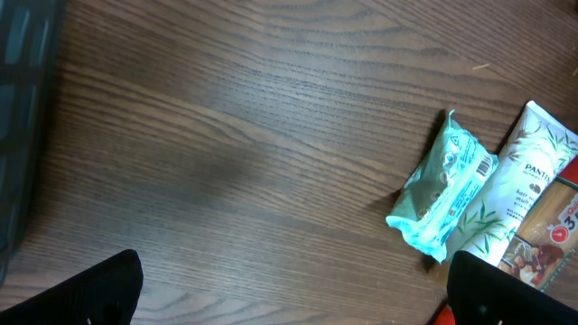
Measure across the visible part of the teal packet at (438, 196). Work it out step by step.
Actual size ≈ 11.7 cm
Opposite edges: (411, 245), (473, 136)
Apparent size = √((473 - 411)² + (245 - 136)²) = 125 px
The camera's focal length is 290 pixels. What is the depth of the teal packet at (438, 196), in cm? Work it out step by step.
Distance = focal length × actual size / apparent size = 290 × 11.7 / 125 = 27.1 cm
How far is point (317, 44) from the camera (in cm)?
24.0
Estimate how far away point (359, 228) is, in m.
0.289
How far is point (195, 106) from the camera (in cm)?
22.9
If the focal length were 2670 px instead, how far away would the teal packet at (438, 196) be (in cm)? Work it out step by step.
Distance = focal length × actual size / apparent size = 2670 × 11.7 / 125 = 249.9 cm
